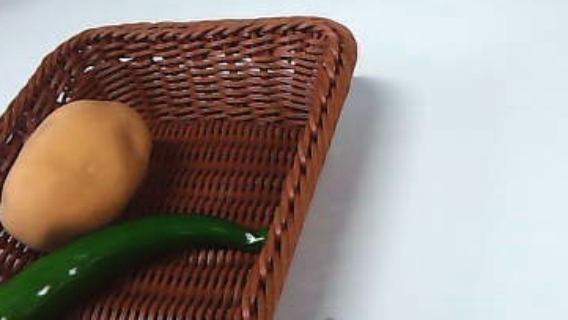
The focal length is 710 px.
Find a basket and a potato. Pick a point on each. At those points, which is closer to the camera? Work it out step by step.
Basket: pixel (239, 96), depth: about 43.3 cm
Potato: pixel (79, 167), depth: about 34.5 cm
Compare the depths: 34.5 < 43.3
Closer: potato
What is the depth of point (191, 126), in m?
0.44
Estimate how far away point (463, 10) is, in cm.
49.1
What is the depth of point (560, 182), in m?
0.37
